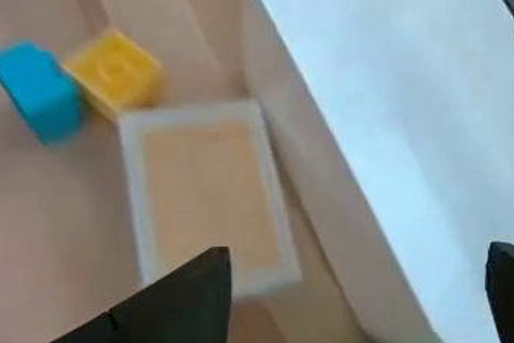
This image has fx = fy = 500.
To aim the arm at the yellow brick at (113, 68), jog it eleven centimetres to the left and three centimetres up.
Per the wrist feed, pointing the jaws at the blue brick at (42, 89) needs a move up.
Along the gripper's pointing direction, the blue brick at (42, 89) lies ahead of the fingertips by twelve centimetres.
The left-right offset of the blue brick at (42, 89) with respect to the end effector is thirteen centimetres to the left.
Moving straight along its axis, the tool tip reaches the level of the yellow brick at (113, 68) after fourteen centimetres.
